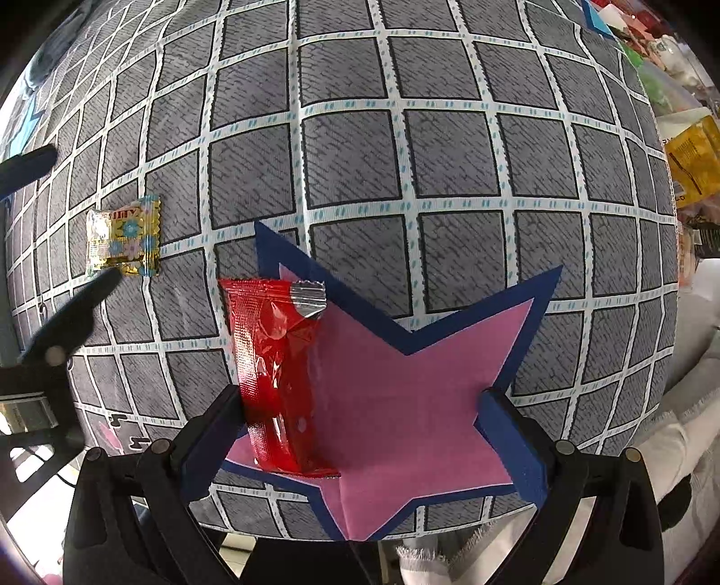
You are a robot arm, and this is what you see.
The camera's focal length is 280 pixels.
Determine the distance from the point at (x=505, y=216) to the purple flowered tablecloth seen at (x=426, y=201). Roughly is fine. No purple flowered tablecloth in view.
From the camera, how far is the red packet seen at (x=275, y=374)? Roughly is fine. 9 cm.
